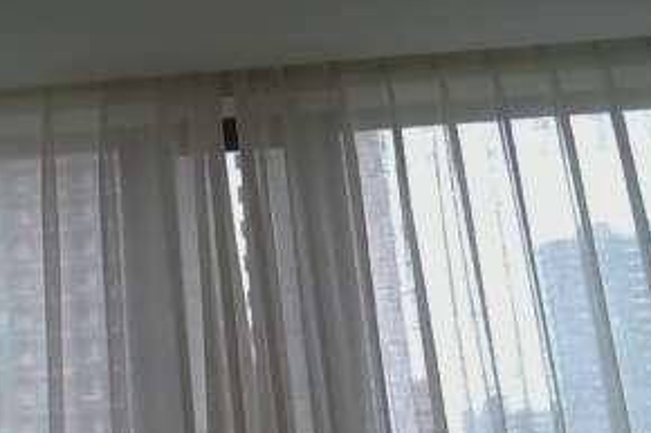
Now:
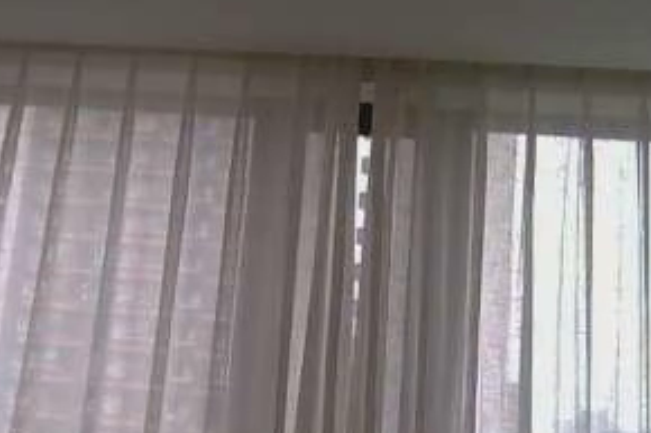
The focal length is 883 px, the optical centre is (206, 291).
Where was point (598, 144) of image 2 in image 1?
[461, 128]
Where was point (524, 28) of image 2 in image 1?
[371, 19]
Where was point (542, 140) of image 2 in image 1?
[407, 131]
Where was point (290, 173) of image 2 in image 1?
[163, 200]
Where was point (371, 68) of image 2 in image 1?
[229, 81]
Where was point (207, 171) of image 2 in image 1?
[77, 213]
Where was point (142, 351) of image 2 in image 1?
[46, 413]
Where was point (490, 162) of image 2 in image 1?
[361, 160]
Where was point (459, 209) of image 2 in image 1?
[338, 211]
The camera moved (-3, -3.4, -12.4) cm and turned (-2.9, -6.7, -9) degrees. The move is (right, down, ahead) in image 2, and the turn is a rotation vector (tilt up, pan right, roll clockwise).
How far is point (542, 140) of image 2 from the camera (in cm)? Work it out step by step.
Match in image 1: (407, 131)
Lens distortion: small
With the camera's turn undone = (407, 131) rotated by (2.9, 6.7, 9) degrees = (549, 121)
Shift in y = 121 - 140 = -19 px
Pixels from centre = 121 - 291 = -170 px
Depth = (focal length × move down - pixels from centre × move ahead) / shift = (883 × (-3.4) - (-170) × (-12.4)) / (-19) = (-3002.2 - 2108) / (-19) = -5110.2 / (-19) = 269.0 cm
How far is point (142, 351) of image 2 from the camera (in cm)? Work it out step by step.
Match in image 1: (46, 413)
Lens distortion: small
With the camera's turn undone = (46, 413) rotated by (2.9, 6.7, 9) degrees = (138, 348)
Shift in x = 138 - 142 = -4 px, too small to triangulate
Depth by eye ≈ 266.2 cm
